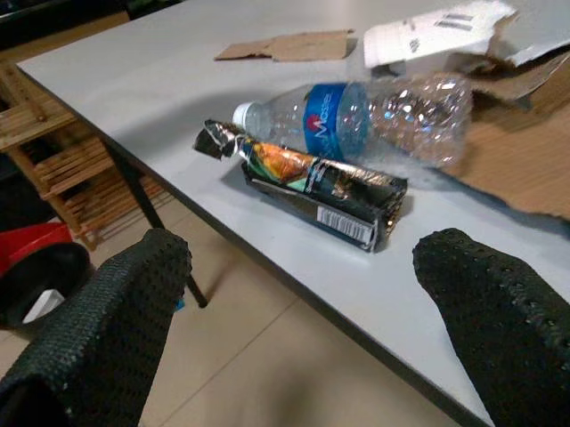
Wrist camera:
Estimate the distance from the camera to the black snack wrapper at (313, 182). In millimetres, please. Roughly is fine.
The depth is 191 millimetres.
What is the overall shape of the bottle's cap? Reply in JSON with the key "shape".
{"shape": "round"}
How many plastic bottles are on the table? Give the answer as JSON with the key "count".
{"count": 1}
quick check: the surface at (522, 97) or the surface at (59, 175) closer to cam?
Should be the surface at (522, 97).
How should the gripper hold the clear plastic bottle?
Gently, so it isn't crushed further
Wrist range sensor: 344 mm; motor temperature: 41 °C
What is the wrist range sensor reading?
344 mm
